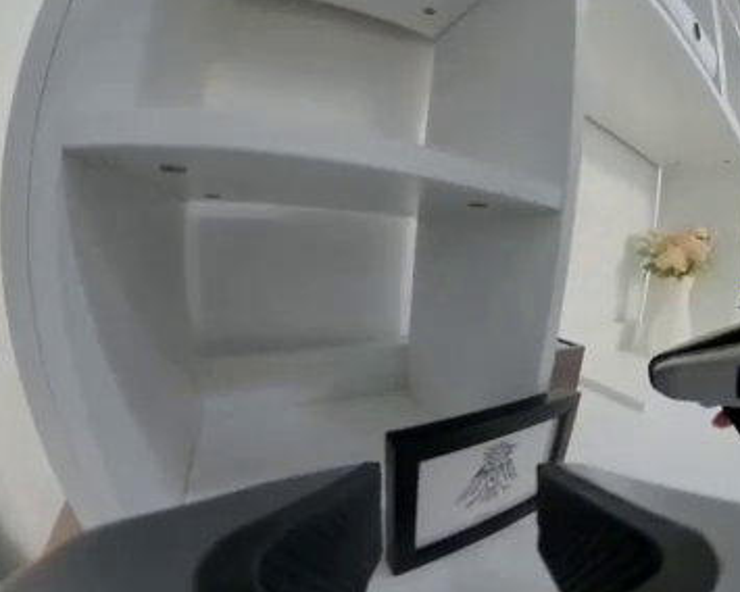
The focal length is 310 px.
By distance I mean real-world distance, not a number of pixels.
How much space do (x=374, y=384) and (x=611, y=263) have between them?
569 millimetres

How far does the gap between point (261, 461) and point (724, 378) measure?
1.176 ft

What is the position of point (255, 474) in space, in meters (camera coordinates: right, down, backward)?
(-0.109, 0.154, -0.263)

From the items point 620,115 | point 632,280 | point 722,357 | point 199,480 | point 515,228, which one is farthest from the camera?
point 632,280

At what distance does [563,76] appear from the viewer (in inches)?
6.49

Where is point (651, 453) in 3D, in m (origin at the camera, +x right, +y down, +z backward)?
(0.309, 0.186, -0.238)

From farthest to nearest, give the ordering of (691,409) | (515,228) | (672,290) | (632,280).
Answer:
(632,280)
(672,290)
(691,409)
(515,228)

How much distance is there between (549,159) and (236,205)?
0.318m

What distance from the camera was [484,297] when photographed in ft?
0.845

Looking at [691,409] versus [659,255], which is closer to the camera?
[691,409]

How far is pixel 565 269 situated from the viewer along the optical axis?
0.601 ft

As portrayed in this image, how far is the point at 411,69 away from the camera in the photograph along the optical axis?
36.3 cm

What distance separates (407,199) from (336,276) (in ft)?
0.613

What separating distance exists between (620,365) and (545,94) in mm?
549

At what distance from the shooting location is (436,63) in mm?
340

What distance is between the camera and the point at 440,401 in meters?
0.335

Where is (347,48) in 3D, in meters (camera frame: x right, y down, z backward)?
(-0.044, -0.295, -0.337)

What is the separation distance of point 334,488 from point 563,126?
0.234 meters

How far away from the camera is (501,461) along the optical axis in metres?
0.179

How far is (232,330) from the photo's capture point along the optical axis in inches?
14.75

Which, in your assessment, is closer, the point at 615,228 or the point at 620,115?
the point at 620,115

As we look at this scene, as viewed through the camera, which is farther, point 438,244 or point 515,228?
point 438,244

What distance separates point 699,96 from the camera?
25.6cm
